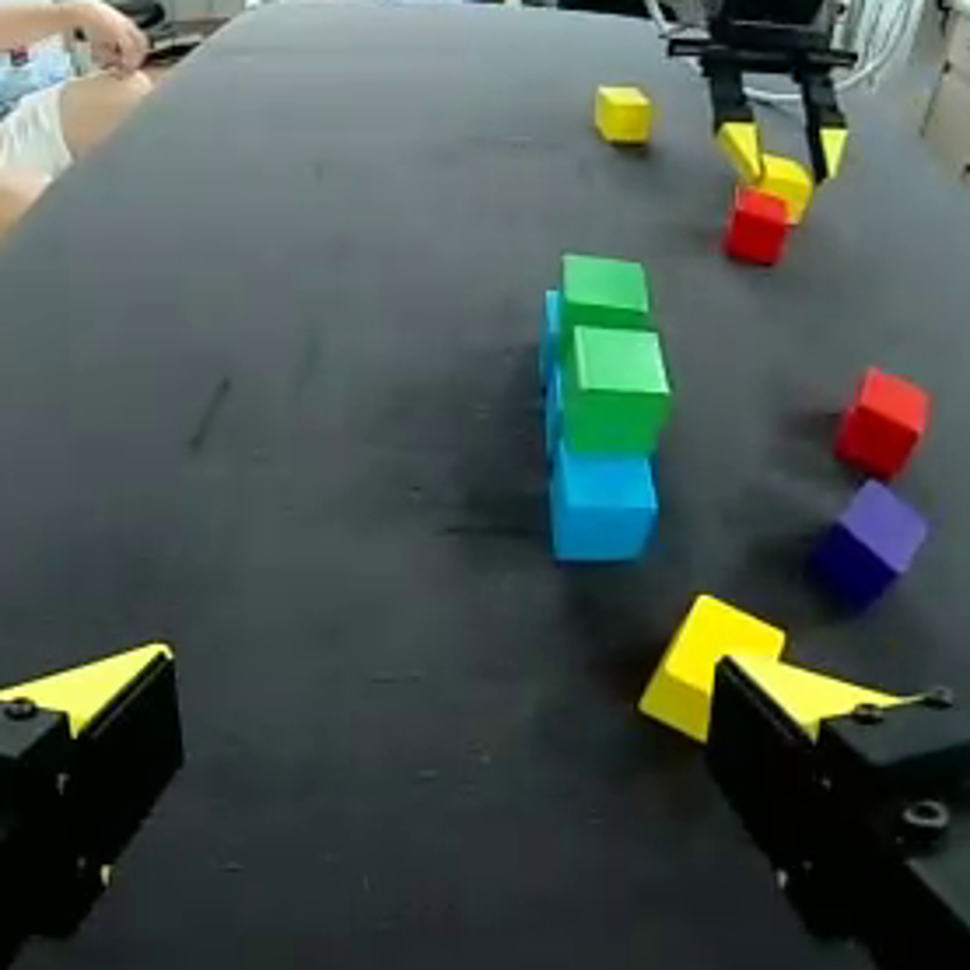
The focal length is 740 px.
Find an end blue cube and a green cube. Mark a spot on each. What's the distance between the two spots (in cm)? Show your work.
End blue cube: pixel (597, 495), depth ≈ 23.1 cm
Green cube: pixel (611, 372), depth ≈ 23.0 cm
Gap across the image ≈ 3.9 cm
Depth gap = 23.1 − 23.0 = 0.1 cm
Total distance = √(gap across the image² + depth gap²) = √(3.9² + 0.1²) = 3.9 cm
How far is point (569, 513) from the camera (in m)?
0.231
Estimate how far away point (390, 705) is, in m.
0.210
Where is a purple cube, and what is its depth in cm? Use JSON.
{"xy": [877, 534], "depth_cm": 22.0}
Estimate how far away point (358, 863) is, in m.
0.173
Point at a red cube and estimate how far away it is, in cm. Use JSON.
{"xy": [884, 425], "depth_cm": 26.4}
